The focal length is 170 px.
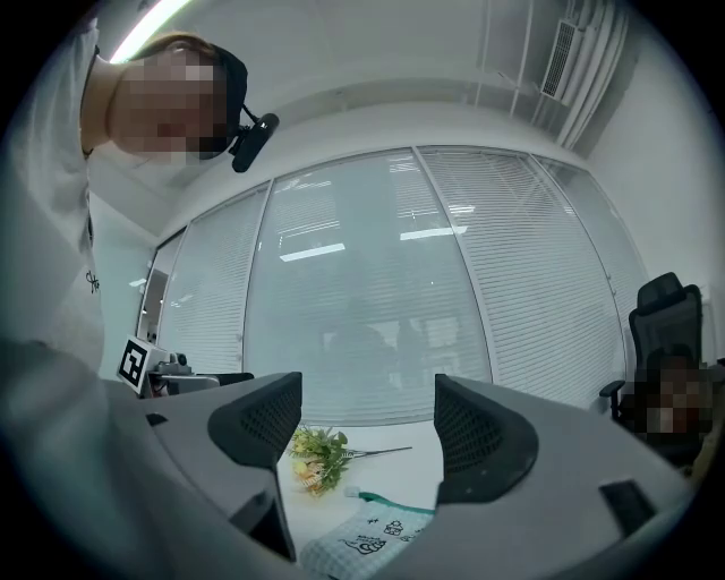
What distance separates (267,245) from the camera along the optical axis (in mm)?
886

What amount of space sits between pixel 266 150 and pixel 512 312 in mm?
2381

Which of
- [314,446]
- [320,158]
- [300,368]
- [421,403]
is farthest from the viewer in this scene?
[320,158]

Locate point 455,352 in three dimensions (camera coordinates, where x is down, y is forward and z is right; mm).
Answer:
(230, 586, 352)

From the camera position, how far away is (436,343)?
2.000ft

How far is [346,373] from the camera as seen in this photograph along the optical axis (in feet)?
2.050

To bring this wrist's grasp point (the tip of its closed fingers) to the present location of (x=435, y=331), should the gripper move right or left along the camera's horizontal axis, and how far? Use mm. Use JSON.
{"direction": "right", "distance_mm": 285}

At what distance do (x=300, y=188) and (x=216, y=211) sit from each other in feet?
2.927

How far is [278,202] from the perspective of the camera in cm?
100.2

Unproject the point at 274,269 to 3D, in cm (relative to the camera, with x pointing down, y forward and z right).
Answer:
(-12.2, 82.5, -46.0)

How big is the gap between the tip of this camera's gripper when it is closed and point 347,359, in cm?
57.7

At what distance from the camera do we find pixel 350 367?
630mm

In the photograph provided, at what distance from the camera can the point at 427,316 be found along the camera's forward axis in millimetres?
646

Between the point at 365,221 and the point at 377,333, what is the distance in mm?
553

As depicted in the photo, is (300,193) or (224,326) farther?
(300,193)

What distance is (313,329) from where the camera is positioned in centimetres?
69.7

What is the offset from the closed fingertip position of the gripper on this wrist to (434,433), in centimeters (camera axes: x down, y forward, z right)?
(37.8, 30.7, 22.4)

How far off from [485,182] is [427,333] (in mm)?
978

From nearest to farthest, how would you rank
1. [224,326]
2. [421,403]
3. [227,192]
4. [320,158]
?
[421,403], [224,326], [320,158], [227,192]

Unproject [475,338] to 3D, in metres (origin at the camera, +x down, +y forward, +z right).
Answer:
(0.177, 0.585, 0.434)

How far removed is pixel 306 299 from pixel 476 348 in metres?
0.734

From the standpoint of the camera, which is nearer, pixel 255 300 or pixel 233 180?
pixel 255 300

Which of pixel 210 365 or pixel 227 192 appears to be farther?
pixel 227 192

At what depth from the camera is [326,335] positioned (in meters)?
0.681

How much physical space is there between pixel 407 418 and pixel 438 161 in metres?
1.423

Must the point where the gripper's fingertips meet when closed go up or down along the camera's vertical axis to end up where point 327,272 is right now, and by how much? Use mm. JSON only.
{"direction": "up", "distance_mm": 145}

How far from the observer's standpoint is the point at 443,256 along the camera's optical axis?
0.707m
